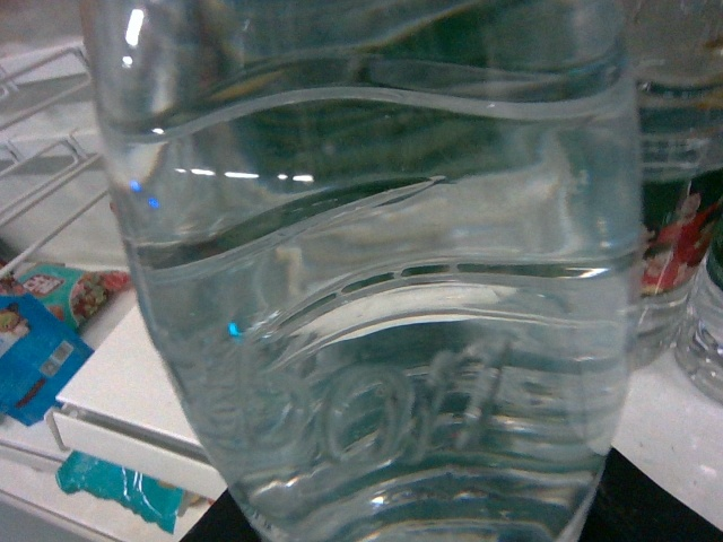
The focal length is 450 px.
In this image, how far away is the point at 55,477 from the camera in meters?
0.530

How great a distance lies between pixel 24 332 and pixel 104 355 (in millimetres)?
363

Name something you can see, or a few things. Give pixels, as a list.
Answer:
- water (362, 282)

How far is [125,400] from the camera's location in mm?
289

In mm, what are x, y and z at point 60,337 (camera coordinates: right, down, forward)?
(-424, 78, 619)

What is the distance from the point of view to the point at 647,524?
0.198 ft

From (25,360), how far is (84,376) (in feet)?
1.205

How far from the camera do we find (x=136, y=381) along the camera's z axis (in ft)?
0.979

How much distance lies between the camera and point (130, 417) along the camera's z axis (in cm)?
27.8

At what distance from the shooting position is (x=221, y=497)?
0.216 feet

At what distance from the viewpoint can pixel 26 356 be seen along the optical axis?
58.4 centimetres

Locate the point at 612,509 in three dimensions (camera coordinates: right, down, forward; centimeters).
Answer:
(3.4, 3.2, 6.3)

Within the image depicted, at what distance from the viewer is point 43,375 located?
0.599 metres

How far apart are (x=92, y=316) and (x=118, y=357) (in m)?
0.474
